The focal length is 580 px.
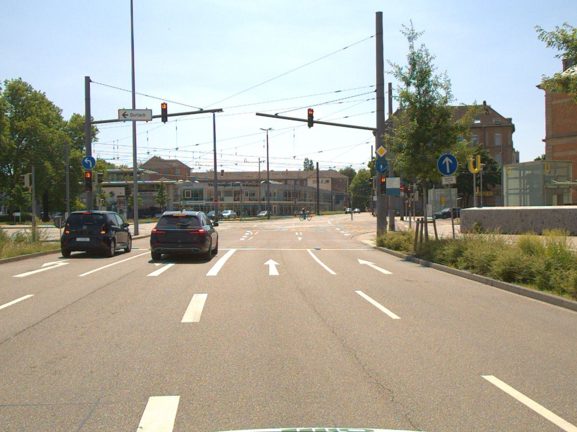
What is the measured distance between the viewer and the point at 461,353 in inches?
250

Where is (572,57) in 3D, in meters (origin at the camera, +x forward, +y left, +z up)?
(9.23, -4.54, 2.42)

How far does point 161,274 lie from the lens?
14.2m

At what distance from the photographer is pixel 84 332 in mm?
7400

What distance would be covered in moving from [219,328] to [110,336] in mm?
1397

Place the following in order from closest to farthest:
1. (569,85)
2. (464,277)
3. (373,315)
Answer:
(373,315)
(569,85)
(464,277)

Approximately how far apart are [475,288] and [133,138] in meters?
26.3

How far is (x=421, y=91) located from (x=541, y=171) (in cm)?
2165

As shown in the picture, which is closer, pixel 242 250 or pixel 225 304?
pixel 225 304

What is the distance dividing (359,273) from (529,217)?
18.1m

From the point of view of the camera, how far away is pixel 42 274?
46.0 feet

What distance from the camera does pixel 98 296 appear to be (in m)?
10.5

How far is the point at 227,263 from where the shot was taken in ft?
56.7

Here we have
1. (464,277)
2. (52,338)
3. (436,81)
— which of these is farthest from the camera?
(436,81)

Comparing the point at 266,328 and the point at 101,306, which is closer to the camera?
the point at 266,328

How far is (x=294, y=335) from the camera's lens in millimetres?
7367

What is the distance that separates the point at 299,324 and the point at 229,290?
3.41 metres

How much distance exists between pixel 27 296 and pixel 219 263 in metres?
7.43

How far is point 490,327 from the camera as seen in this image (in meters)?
7.87

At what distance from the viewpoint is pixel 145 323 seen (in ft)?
26.5

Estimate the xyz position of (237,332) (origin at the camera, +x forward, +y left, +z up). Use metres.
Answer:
(7.48, 0.65, -1.42)

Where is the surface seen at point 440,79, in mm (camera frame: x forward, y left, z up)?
(20279, -5327, 4556)

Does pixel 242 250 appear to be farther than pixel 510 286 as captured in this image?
Yes
